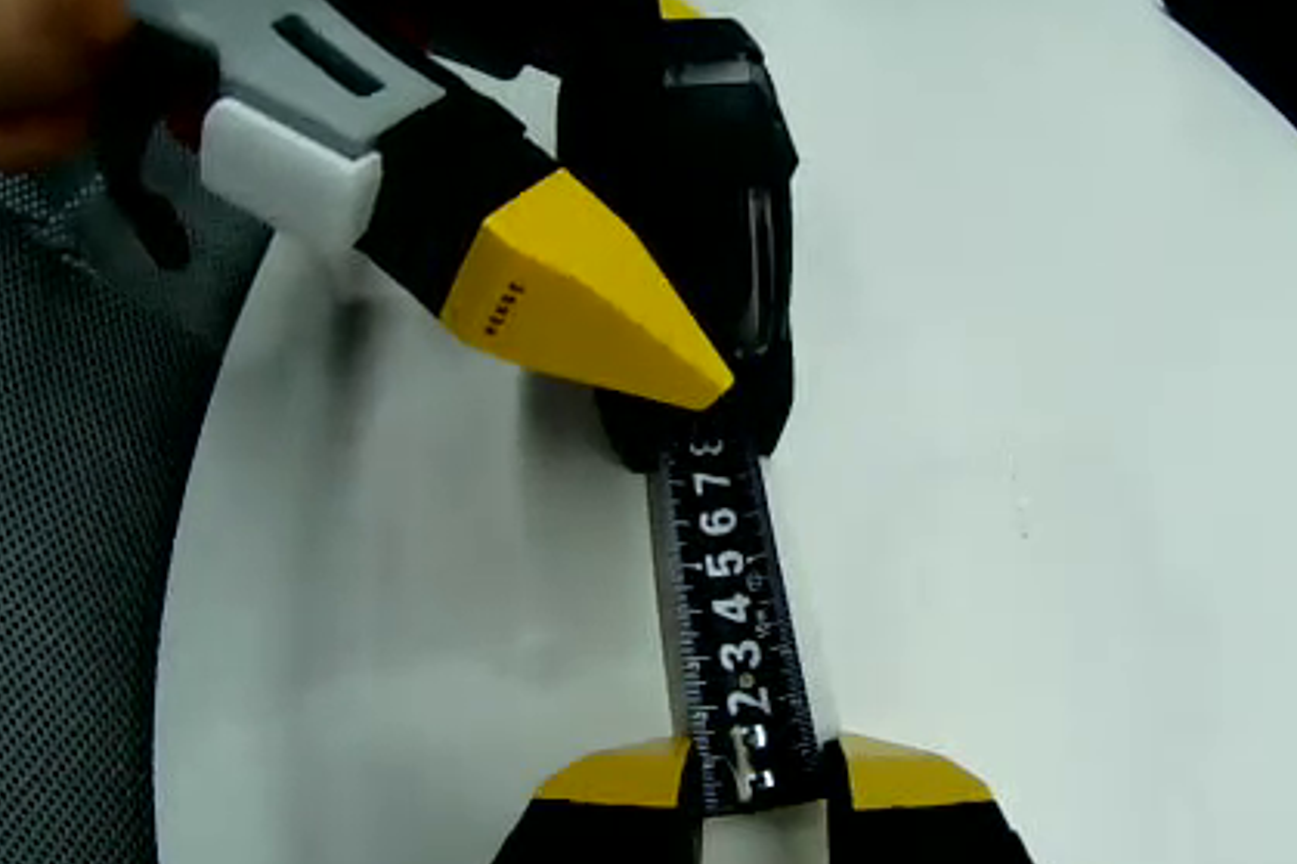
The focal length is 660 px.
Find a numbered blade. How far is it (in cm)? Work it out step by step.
Location: (728, 624)
Edge pixels: (666, 638), (787, 613)
Apparent size = sqrt((787 - 666)^2 + (638 - 613)^2) = 124 px
True size: about 2.4 cm
Depth = focal length * true size / apparent size = 660 * 2.4 / 124 = 12.8 cm
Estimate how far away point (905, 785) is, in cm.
8.4
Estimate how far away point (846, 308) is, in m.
0.183
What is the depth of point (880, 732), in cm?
12.4
